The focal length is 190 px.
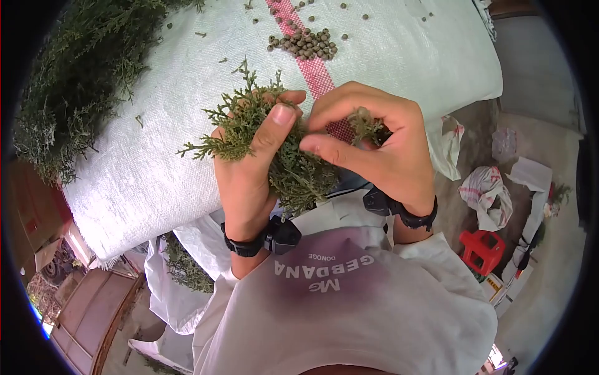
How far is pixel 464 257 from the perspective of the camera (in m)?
1.318

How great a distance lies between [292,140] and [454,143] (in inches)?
25.89

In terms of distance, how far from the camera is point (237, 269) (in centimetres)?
27.4

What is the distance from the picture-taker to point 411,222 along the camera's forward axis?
20.2cm

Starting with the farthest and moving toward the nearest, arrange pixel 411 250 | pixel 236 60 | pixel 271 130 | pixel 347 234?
pixel 347 234 > pixel 411 250 > pixel 236 60 > pixel 271 130

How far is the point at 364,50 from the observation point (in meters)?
0.187

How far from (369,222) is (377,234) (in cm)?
3.2

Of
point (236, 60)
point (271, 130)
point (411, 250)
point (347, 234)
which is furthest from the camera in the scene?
point (347, 234)

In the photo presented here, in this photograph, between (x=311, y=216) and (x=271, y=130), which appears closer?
(x=271, y=130)

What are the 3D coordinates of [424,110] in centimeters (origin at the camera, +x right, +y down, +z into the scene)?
(18.1, -10.6, 22.0)

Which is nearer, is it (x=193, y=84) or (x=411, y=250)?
(x=193, y=84)

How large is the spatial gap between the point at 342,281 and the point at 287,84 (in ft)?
0.874

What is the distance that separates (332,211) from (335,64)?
0.843 ft

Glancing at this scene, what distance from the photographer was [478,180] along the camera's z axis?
1.016m

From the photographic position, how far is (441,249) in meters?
0.224

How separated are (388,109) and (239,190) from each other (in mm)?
133

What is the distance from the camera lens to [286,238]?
0.209m

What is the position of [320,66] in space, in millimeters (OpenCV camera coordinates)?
(24, -134, 190)

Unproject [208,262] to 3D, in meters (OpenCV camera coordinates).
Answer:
(-0.205, 0.179, 0.375)

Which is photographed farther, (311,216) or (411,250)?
(311,216)

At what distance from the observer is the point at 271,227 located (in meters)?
0.225

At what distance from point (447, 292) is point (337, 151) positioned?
0.725ft

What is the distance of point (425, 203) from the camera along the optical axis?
0.160 m
